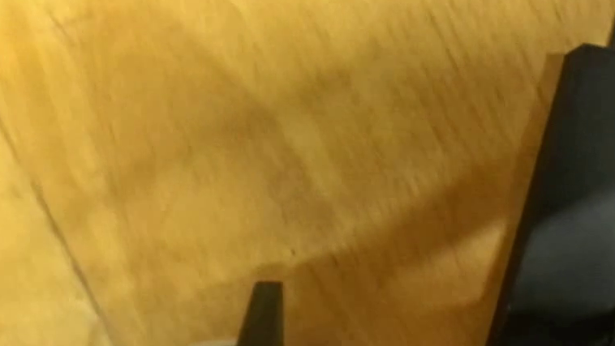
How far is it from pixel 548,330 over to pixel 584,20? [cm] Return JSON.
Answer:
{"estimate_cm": 8.1}
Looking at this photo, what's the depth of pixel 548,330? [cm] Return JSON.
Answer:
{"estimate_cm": 14.6}
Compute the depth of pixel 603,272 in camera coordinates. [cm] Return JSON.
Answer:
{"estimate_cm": 14.3}
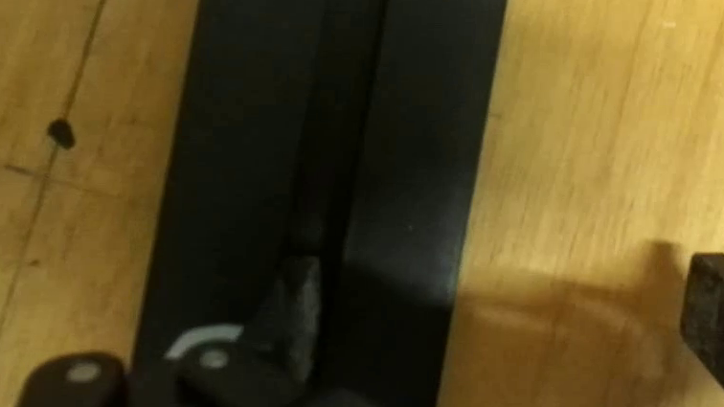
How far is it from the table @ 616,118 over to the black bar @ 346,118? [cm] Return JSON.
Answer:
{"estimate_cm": 6.6}
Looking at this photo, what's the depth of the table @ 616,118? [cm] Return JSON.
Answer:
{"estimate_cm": 16.8}
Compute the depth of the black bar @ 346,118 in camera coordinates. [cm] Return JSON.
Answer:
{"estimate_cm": 15.6}
